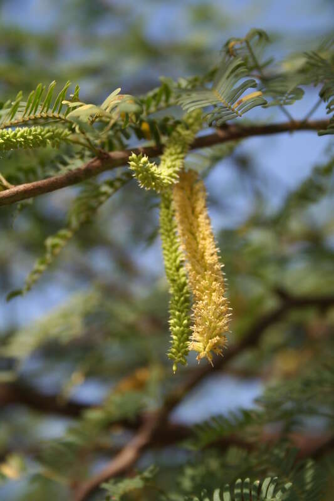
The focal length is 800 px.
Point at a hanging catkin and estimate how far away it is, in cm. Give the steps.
Pixel: (201, 267)
Endpoints: (188, 173), (210, 361)
Size in pixels = √((210 - 188)² + (361 - 173)²) = 189 px
Physical size ≈ 7.5 cm
Depth = focal length · physical size / size in pixels = 800 · 7.5 / 189 = 31.7 cm
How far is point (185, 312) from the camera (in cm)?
31.7
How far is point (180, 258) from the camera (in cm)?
32.6
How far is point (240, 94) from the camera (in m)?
0.32
